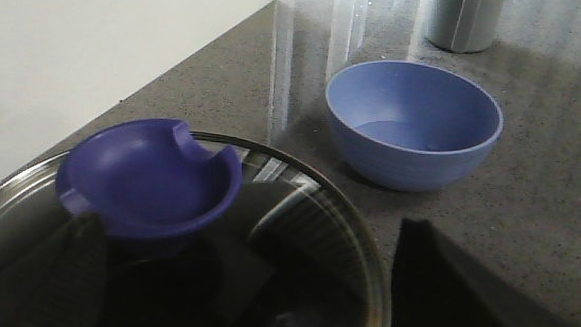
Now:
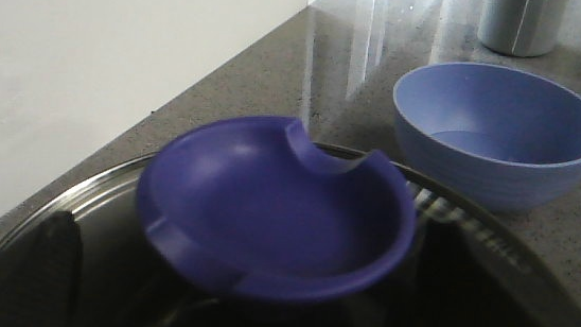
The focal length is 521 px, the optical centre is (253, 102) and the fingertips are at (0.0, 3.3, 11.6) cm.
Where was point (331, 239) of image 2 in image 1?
[189, 204]
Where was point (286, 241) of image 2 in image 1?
[161, 205]
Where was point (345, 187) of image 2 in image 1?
[207, 169]
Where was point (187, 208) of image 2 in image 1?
[92, 183]
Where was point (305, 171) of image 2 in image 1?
[183, 158]
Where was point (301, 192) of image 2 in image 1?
[178, 173]
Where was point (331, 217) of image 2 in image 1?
[194, 190]
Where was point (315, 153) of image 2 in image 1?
[192, 146]
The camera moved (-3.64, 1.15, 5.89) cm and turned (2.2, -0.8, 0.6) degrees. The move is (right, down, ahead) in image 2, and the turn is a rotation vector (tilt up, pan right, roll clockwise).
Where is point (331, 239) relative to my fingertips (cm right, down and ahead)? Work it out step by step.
Match in image 1: (189, 204)
Lens distortion: small
With the camera's turn undone = (189, 204) rotated by (-2.2, 0.8, -0.6) degrees = (197, 225)
Parallax in x = 197 − 331 = -134 px
Pixels from centre = 197 − 253 = -56 px
Depth = (focal length × move right − pixels from centre × move ahead) ÷ parallax = (521 × (-3.64) − (-56) × 5.89) ÷ (-134) = (-1896.44 − (-329.84)) ÷ (-134) = -1566.6 ÷ (-134) = 11.7 cm
Right of the camera = (x − centre x) × depth ÷ focal length = (331 − 253) × 11.7 ÷ 521 = 1.8 cm
Down from the camera = (y − centre y) × depth ÷ focal length = (239 − 102) × 11.7 ÷ 521 = 3.1 cm
Offset = (right, down, depth) − fingertips = (1.8, 3.1, 11.7) − (0.0, 3.3, 11.6) = (1.8, -0.2, 0.1) cm
Between the fingers? yes
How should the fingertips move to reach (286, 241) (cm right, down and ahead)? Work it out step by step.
Match in image 1: (161, 205)
Lens distortion: small
With the camera's turn undone = (161, 205) rotated by (-2.2, 0.8, -0.6) degrees = (169, 227)
Parallax in x = 169 − 286 = -117 px
Pixels from centre = 169 − 253 = -84 px
Depth = (focal length × move right − pixels from centre × move ahead) ÷ parallax = (521 × (-3.64) − (-84) × 5.89) ÷ (-117) = (-1896.44 − (-494.76)) ÷ (-117) = -1401.68 ÷ (-117) = 12.0 cm
Right of the camera = (x − centre x) × depth ÷ focal length = (286 − 253) × 12.0 ÷ 521 = 0.8 cm
Down from the camera = (y − centre y) × depth ÷ focal length = (241 − 102) × 12.0 ÷ 521 = 3.2 cm
Offset = (right, down, depth) − fingertips = (0.8, 3.2, 12.0) − (0.0, 3.3, 11.6) = (0.8, -0.1, 0.4) cm
Between the fingers? yes
